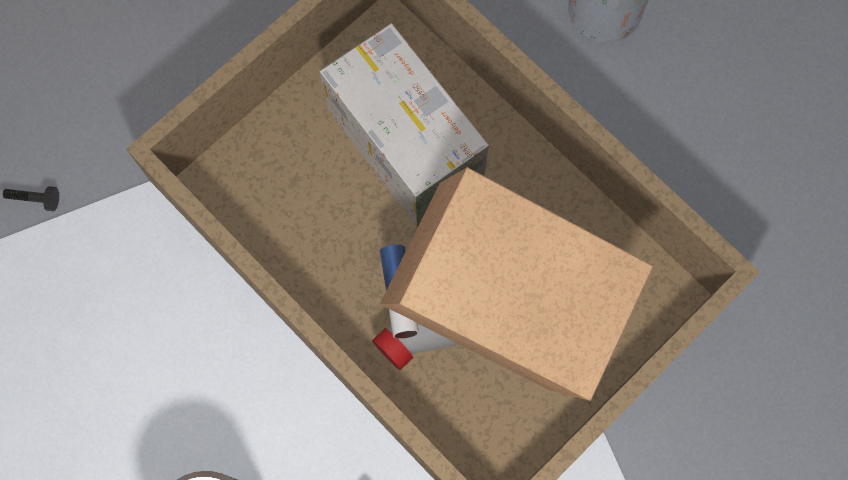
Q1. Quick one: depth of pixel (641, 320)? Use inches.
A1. about 33.8 inches

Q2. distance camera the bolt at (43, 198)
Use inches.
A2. about 34.4 inches

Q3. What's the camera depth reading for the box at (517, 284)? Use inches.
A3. about 28.0 inches

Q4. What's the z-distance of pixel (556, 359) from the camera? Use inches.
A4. about 28.1 inches

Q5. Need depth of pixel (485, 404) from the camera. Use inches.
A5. about 33.2 inches

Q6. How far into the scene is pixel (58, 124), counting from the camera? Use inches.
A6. about 35.8 inches

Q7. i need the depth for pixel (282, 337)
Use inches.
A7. about 33.9 inches

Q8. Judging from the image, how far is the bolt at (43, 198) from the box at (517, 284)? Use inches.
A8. about 15.4 inches

